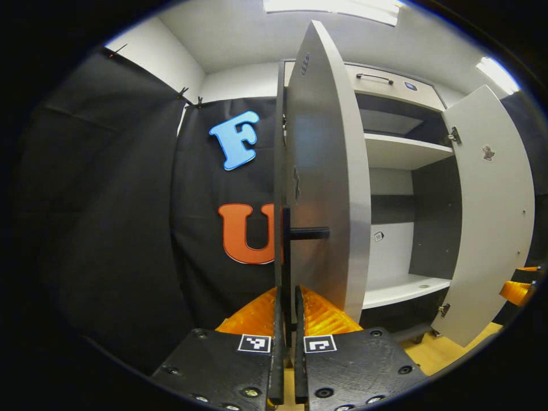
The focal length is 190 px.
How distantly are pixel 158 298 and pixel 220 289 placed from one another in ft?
0.910

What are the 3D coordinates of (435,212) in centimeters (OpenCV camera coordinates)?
(49.8, 2.3, 40.1)

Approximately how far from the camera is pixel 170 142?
67.1 centimetres

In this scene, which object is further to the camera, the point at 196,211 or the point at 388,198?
the point at 196,211

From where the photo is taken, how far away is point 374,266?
0.550 meters

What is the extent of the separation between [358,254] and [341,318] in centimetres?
4.6

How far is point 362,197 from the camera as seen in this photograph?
10.2 centimetres

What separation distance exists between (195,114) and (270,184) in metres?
0.607

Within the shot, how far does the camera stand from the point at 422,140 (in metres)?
0.417

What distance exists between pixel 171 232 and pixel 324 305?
753mm

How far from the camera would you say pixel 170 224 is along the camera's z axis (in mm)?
684

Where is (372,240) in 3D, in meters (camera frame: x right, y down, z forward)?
(0.338, 0.139, 0.555)

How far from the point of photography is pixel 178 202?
0.704 m

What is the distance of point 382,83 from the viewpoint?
0.987 feet

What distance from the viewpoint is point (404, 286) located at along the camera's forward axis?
0.394 meters

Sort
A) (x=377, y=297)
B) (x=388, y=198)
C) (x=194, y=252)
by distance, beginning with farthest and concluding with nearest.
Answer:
(x=194, y=252) → (x=388, y=198) → (x=377, y=297)

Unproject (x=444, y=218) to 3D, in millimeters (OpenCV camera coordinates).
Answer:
(493, 41, 358)

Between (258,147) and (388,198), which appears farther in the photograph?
(258,147)

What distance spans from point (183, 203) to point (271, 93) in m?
0.765

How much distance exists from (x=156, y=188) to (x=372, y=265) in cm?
87.0

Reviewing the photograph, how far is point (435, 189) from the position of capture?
0.398 meters

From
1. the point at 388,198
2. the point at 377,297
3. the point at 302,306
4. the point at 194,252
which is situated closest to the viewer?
the point at 302,306

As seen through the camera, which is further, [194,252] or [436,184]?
[194,252]
